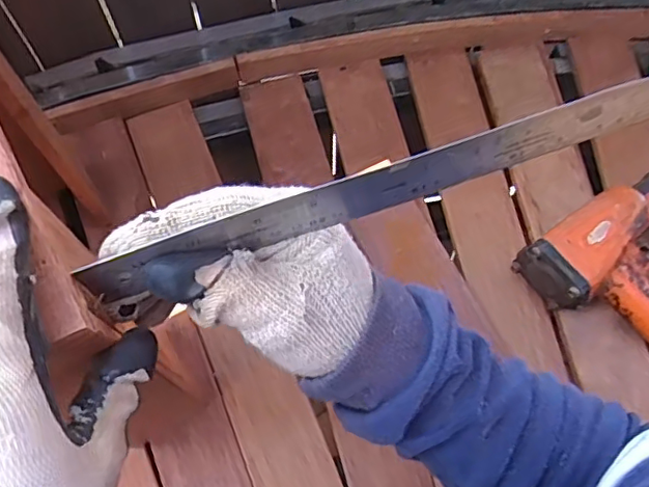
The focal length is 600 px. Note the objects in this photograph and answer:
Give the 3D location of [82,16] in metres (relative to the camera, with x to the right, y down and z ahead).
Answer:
(-0.226, -0.212, 0.567)

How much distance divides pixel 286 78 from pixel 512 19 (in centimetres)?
24.1

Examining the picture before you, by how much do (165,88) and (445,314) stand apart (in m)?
0.390

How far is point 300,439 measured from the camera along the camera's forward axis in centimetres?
47.9

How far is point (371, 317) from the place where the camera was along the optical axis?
29.3 cm

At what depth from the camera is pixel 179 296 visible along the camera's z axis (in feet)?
0.834

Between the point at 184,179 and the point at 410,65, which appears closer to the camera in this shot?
the point at 184,179

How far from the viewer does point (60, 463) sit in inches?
7.99

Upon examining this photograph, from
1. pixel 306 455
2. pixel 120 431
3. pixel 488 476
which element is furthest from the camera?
pixel 306 455

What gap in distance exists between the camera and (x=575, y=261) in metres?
0.471

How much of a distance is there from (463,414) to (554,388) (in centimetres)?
7.4

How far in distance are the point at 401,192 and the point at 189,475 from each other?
1.046ft

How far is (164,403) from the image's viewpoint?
0.486 m

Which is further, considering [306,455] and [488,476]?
[306,455]

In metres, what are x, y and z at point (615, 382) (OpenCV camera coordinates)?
(0.237, 0.114, 0.489)

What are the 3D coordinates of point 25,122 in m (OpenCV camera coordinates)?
(-0.196, -0.079, 0.396)

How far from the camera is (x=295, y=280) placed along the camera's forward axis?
270 millimetres

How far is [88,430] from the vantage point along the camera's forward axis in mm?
227

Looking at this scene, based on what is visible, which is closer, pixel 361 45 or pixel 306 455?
pixel 306 455

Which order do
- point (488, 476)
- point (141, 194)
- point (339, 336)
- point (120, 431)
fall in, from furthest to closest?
point (141, 194) > point (488, 476) > point (339, 336) > point (120, 431)

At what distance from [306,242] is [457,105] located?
391mm

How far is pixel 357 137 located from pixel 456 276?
171 mm

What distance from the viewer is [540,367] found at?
0.513 m
